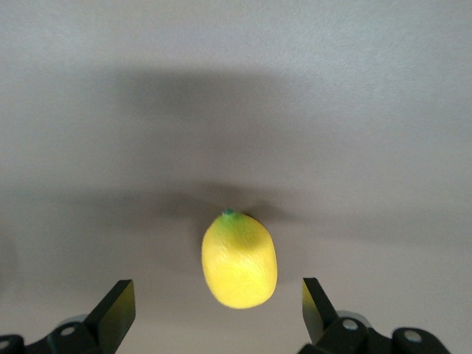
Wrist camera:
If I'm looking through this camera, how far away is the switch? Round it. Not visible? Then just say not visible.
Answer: not visible
